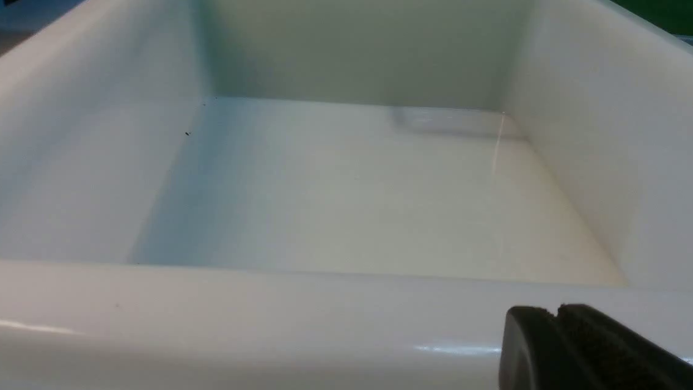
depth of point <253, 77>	575 millimetres
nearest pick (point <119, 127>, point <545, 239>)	point <119, 127>
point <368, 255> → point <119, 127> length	181 millimetres
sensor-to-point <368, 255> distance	377 millimetres
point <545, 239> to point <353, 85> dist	268 millimetres
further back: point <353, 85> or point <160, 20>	point <353, 85>
